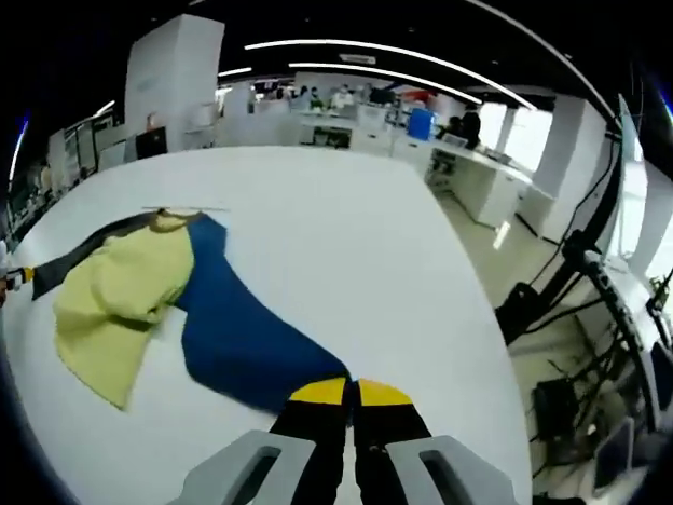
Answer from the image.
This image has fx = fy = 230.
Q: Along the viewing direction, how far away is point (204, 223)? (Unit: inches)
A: Around 13.8 inches
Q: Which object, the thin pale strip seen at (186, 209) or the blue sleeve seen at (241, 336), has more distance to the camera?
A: The thin pale strip
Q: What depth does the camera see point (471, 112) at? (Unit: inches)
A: Around 119.7 inches
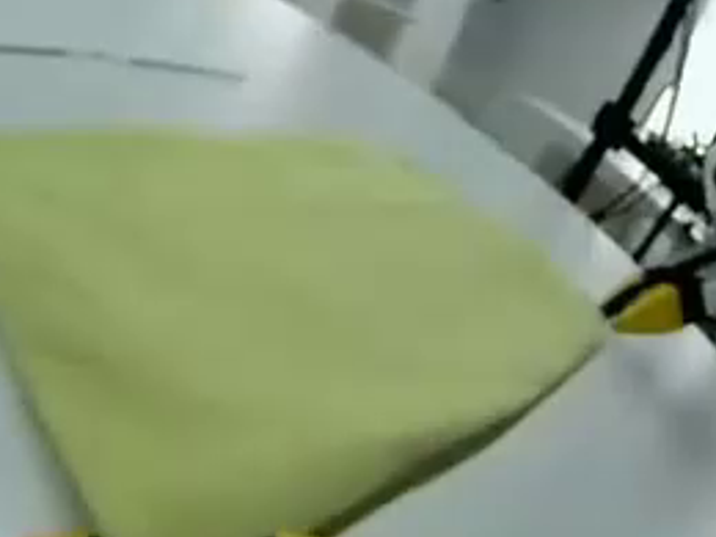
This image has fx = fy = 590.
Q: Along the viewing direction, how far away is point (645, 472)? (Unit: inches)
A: Around 11.6 inches
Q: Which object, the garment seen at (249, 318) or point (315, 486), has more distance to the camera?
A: The garment seen at (249, 318)
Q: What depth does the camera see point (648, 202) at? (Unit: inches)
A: Around 71.6 inches
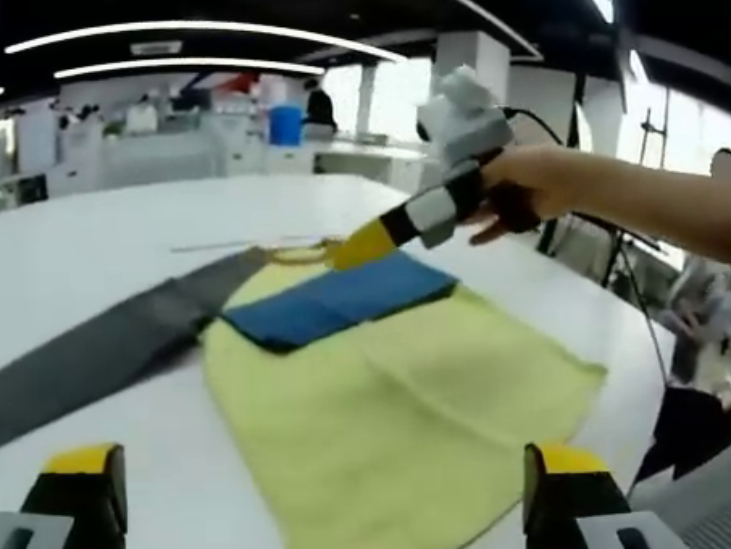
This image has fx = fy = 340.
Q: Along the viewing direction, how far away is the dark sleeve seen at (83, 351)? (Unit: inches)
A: Around 9.0 inches
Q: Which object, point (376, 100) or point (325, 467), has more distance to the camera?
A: Point (376, 100)
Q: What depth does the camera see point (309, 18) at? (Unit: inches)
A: Around 157.7 inches
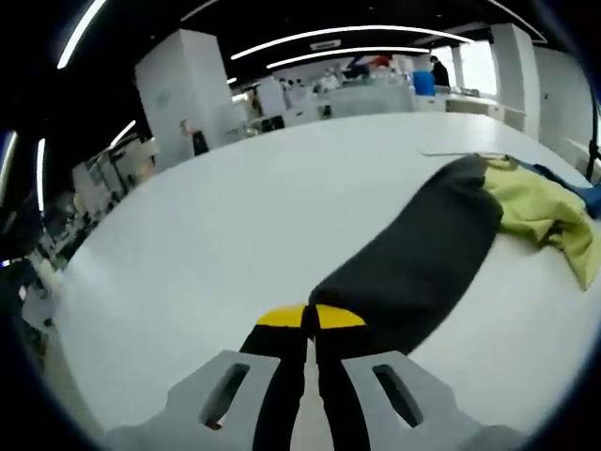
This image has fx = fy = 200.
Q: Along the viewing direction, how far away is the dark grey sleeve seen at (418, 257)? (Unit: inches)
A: Around 6.6 inches
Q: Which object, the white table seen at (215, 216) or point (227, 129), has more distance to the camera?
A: Point (227, 129)
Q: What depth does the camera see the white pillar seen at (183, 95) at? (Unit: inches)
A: Around 69.9 inches
